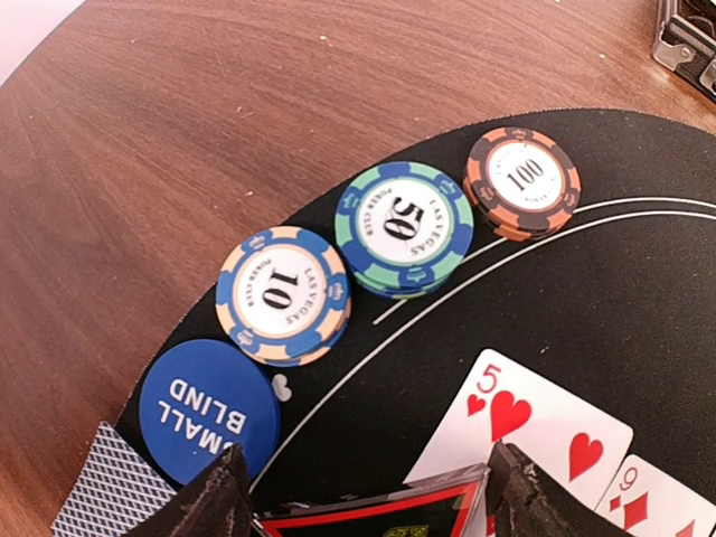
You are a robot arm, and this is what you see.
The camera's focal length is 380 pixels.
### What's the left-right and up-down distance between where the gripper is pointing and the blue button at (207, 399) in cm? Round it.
left 5 centimetres; up 1 centimetre

